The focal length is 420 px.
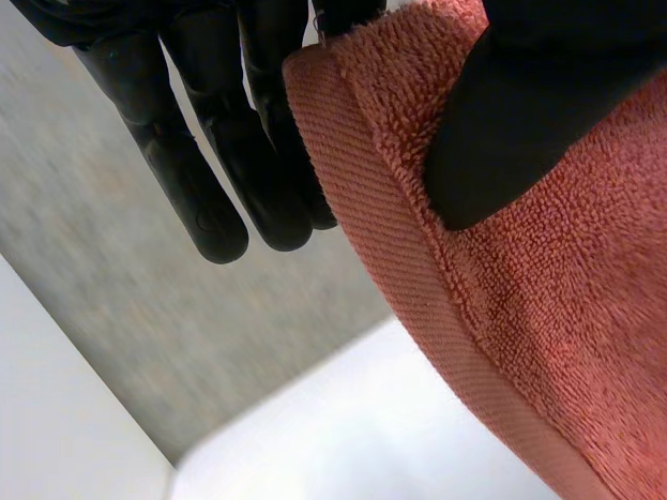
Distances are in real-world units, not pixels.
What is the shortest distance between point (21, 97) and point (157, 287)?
311 millimetres

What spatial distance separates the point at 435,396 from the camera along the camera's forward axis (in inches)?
18.40

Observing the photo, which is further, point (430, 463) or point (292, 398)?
point (292, 398)

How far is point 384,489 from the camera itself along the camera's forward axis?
1.267 feet

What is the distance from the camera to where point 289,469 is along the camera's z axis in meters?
0.49

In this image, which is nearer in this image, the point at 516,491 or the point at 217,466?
the point at 516,491

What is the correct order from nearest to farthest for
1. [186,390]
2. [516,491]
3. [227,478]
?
1. [516,491]
2. [227,478]
3. [186,390]

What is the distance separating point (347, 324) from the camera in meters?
0.70

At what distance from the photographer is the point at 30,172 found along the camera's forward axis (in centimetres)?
57.7

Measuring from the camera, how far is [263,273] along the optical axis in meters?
0.66

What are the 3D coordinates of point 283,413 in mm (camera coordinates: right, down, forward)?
(-74, 242, 616)

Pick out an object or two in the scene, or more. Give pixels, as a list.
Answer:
- towel (547,317)

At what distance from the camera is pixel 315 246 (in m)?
0.68

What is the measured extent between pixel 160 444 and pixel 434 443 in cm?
46.7

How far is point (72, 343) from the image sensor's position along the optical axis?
0.61 metres

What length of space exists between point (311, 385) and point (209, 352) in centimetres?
16.9

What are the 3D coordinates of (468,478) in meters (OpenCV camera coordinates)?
(0.114, 0.194, 0.351)

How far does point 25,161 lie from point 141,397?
38.1cm
